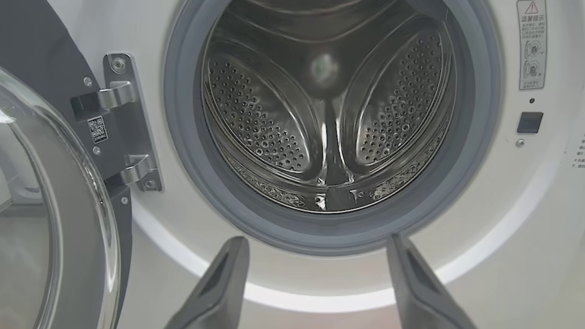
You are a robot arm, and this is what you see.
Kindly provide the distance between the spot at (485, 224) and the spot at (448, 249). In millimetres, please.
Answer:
43 millimeters
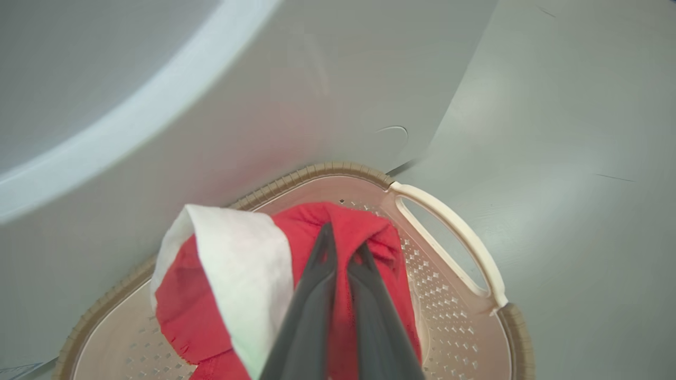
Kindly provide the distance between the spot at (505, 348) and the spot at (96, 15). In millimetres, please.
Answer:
201 millimeters
